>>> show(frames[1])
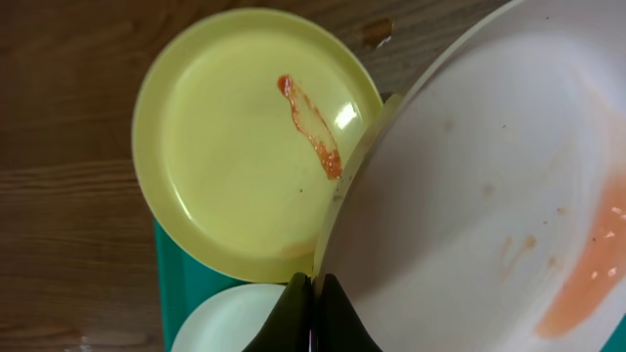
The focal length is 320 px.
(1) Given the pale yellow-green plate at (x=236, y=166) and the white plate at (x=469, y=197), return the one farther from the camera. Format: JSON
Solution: {"result": "pale yellow-green plate"}
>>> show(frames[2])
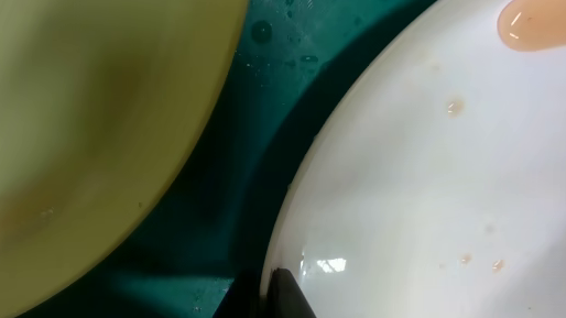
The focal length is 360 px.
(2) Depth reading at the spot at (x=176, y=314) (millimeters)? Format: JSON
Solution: {"result_mm": 101}
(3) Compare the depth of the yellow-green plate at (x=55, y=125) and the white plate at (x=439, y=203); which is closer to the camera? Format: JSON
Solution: {"result": "yellow-green plate"}
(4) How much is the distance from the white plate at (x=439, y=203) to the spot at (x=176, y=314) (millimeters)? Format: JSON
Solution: {"result_mm": 83}
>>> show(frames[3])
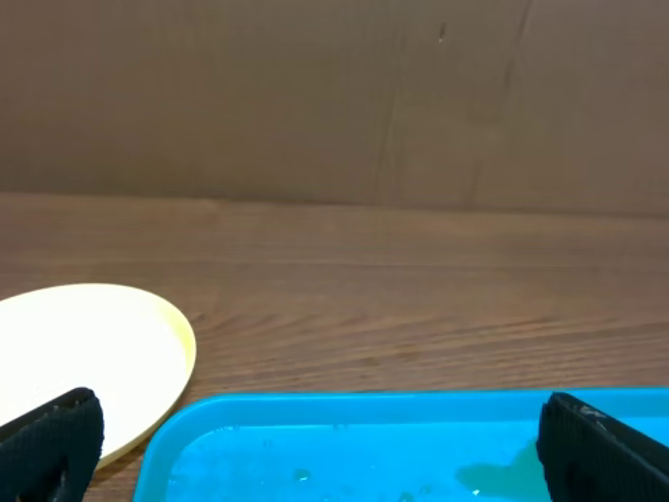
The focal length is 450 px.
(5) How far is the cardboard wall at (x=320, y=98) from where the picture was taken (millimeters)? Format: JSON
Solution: {"result_mm": 563}
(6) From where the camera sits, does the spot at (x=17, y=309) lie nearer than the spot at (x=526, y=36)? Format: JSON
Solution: {"result": true}
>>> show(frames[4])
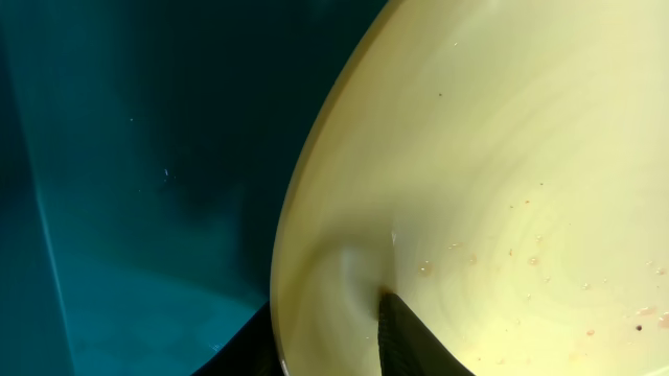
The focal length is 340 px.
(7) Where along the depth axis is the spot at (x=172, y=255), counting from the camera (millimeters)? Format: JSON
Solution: {"result_mm": 86}
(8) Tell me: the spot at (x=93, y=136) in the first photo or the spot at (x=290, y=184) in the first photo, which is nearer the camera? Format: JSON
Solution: {"result": "spot at (x=290, y=184) in the first photo"}
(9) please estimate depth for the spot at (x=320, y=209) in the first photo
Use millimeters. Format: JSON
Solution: {"result_mm": 233}
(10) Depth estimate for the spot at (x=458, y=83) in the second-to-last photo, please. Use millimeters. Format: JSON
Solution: {"result_mm": 570}
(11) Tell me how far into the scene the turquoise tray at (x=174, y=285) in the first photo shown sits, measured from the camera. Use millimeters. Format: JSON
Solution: {"result_mm": 263}
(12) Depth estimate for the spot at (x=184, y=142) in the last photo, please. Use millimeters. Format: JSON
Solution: {"result_mm": 73}
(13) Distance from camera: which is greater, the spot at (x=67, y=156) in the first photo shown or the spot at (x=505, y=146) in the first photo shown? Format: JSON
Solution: {"result": "spot at (x=67, y=156) in the first photo shown"}
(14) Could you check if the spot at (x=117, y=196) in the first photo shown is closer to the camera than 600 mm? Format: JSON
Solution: {"result": true}
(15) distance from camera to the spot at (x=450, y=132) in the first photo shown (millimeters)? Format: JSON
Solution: {"result_mm": 93}
